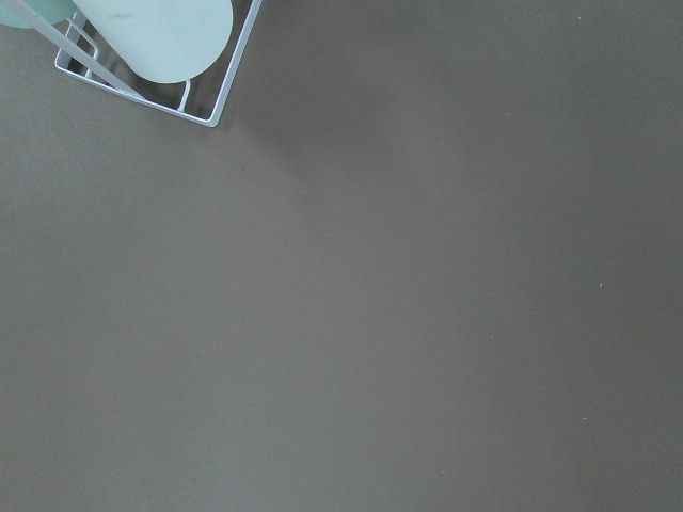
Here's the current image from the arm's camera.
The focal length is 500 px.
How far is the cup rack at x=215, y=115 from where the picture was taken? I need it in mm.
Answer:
383 millimetres
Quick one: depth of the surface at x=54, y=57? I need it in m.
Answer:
0.397 metres
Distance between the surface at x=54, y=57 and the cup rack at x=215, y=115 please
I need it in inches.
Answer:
5.6 inches
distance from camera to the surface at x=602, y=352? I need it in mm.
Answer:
375 millimetres
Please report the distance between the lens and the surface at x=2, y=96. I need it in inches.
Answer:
15.7 inches
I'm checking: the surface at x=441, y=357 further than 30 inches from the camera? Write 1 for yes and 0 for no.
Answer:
0
